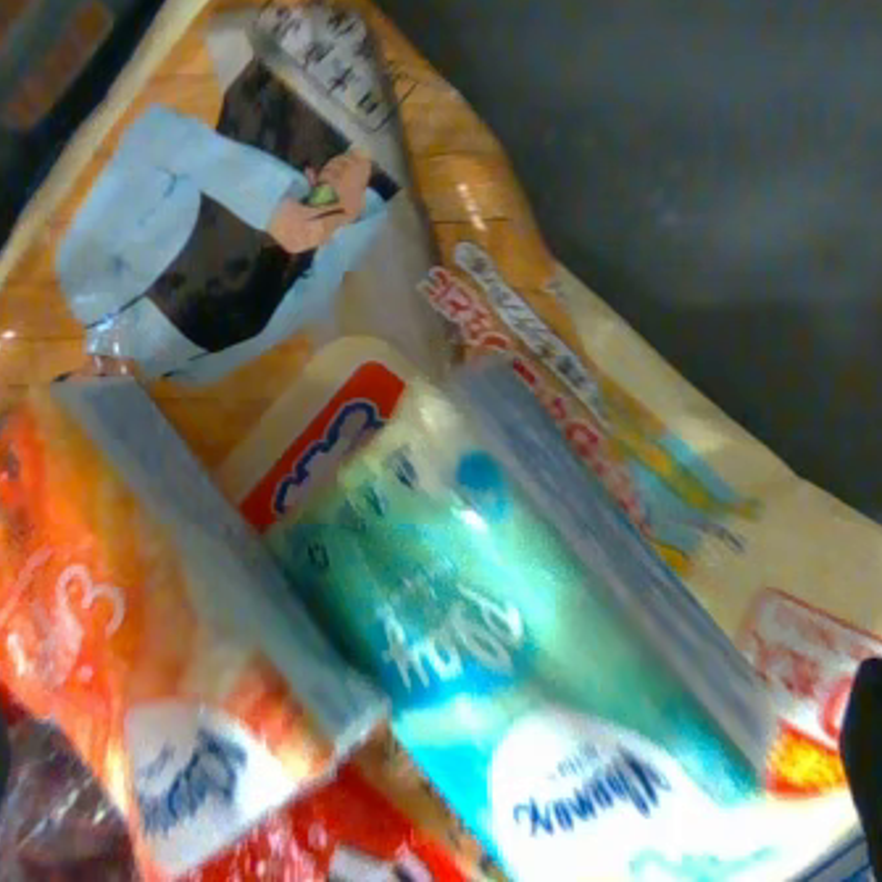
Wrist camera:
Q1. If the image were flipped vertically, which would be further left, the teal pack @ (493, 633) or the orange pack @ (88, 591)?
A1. the orange pack

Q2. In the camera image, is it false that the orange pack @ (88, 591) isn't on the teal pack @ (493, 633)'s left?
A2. yes

